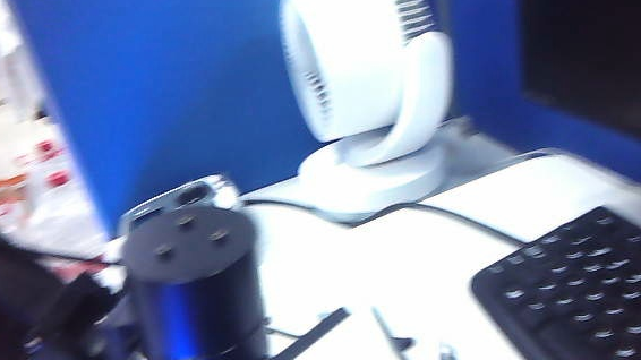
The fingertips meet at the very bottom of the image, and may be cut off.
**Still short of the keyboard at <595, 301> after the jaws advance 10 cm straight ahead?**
Yes

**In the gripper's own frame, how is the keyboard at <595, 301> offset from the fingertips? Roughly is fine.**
Right by 19 cm / down by 21 cm / forward by 21 cm

